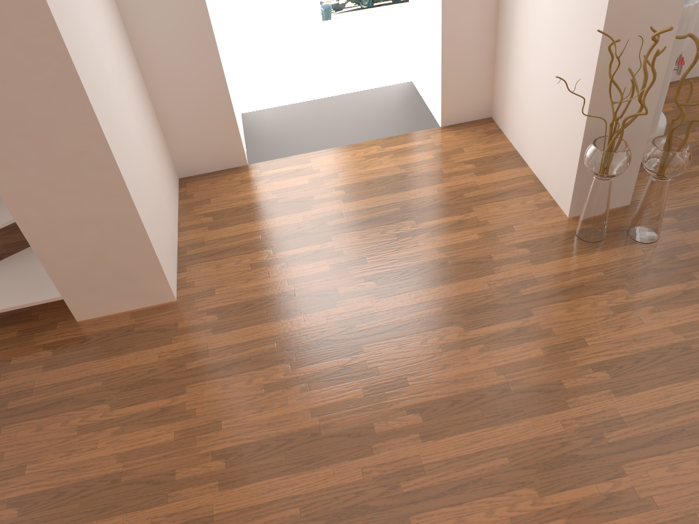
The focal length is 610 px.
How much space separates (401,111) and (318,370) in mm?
2679

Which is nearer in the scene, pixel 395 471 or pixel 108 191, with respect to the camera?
pixel 395 471

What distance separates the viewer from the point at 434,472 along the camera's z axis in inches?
89.3

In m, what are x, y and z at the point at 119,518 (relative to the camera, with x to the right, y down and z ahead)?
(-0.86, 0.96, 2.26)

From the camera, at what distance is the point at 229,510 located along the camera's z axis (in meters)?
2.24

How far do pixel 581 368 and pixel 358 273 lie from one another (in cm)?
114

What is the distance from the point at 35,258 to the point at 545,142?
2.79 metres

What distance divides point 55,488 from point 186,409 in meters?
0.57

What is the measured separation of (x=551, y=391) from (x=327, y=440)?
3.05ft

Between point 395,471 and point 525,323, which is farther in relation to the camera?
point 525,323

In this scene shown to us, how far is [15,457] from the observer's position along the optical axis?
2500 millimetres

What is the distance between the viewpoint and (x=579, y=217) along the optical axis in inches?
121

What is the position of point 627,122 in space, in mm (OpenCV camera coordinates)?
(1229, -617, 2675)

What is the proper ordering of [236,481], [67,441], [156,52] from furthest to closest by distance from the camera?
[156,52] > [67,441] > [236,481]

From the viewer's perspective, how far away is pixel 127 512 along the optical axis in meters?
2.28

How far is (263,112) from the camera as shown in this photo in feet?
14.7

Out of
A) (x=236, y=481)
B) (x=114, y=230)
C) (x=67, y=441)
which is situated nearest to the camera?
(x=236, y=481)

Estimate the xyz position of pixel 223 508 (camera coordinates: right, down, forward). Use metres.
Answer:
(-0.47, 0.92, 2.25)

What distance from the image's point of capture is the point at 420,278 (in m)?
3.02

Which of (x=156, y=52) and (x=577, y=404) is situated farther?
(x=156, y=52)

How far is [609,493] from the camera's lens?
2.14m

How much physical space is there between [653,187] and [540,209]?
1.98 feet

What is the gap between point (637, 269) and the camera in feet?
9.56
